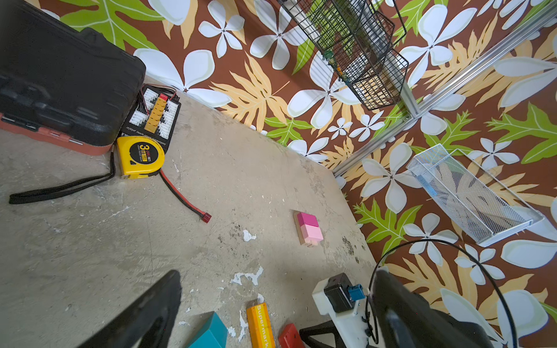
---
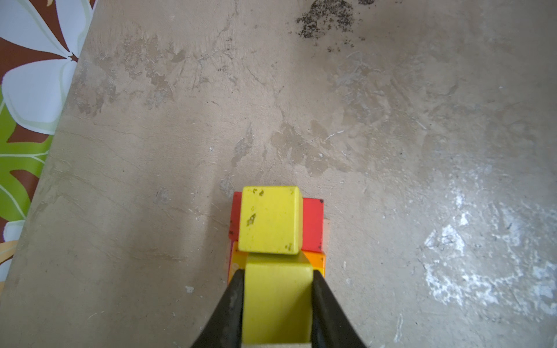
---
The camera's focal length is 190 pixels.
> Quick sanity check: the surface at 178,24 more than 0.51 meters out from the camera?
nope
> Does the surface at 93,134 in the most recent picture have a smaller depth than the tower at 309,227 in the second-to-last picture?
yep
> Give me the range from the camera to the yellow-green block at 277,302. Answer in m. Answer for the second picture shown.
about 0.081 meters
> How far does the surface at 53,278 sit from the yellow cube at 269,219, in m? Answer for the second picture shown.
about 0.266 meters
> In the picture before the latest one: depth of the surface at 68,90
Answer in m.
about 0.227 meters
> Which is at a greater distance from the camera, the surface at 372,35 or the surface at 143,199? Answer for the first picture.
the surface at 372,35
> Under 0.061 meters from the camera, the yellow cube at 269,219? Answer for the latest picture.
nope
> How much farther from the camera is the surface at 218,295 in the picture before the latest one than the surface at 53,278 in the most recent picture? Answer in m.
0.071 meters
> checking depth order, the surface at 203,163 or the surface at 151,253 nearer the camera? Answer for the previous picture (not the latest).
the surface at 151,253
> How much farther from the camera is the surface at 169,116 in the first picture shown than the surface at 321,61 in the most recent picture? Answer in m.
0.184 meters
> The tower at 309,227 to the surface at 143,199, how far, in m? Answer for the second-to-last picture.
about 0.339 meters
